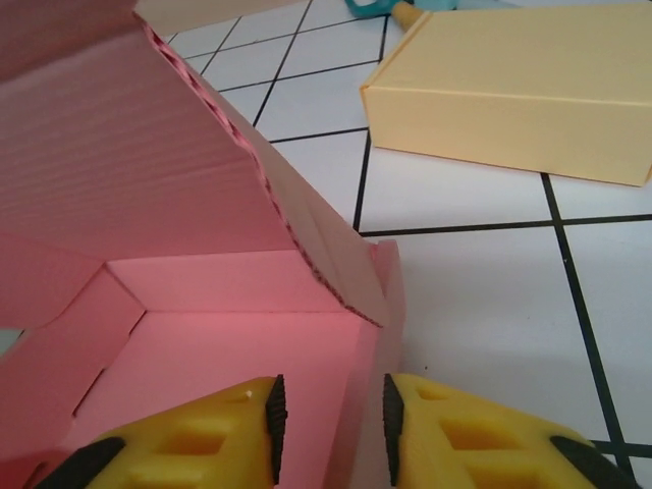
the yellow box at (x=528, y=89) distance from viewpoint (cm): 19
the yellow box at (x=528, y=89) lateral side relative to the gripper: right
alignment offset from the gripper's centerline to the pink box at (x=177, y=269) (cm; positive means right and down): -7, 2
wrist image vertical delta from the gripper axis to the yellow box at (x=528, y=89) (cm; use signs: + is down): -6
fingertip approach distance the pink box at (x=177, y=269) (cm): 10
